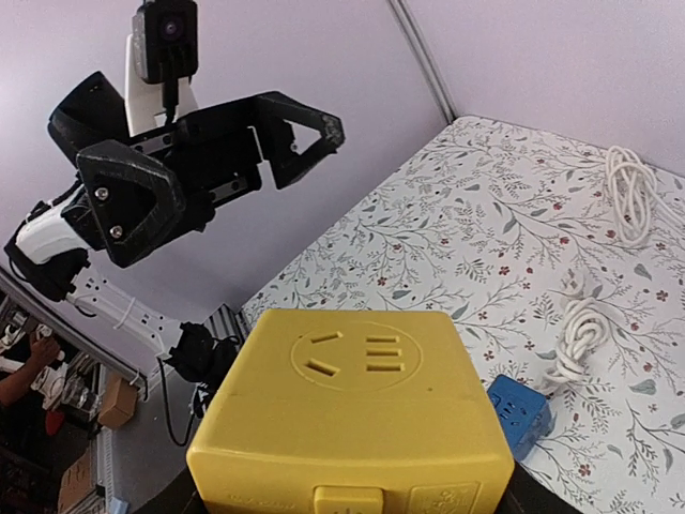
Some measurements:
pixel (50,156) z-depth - 20.2 inches.
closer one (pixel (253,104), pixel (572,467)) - Pixel (253,104).
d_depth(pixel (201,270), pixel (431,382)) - 27.1 inches.
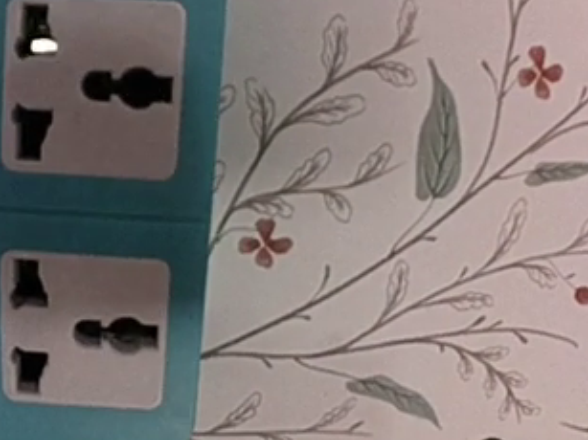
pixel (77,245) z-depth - 4.7 inches.
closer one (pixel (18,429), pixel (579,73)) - Pixel (18,429).
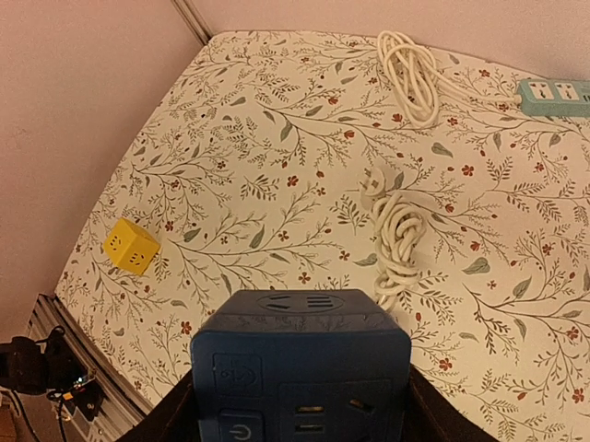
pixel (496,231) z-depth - 12.6 inches.
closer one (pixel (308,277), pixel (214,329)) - Pixel (214,329).
